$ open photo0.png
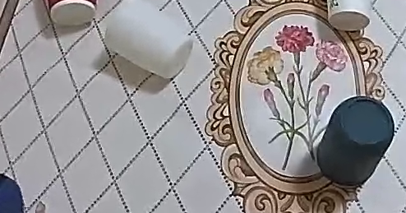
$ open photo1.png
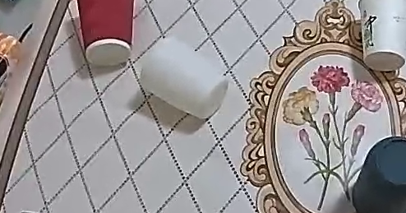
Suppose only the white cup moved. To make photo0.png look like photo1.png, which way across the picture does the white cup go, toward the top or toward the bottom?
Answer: toward the bottom
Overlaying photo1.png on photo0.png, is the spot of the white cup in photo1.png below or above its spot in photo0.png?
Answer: below
